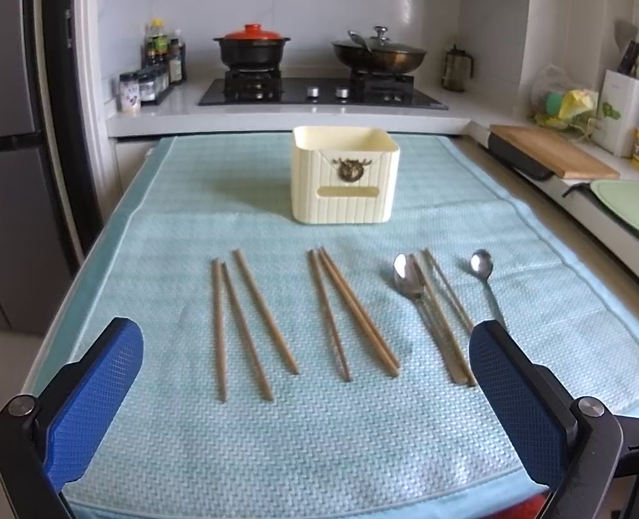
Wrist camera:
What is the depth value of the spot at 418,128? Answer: 101.8 cm
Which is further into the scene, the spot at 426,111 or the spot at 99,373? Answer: the spot at 426,111
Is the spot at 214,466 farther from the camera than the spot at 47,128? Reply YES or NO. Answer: NO
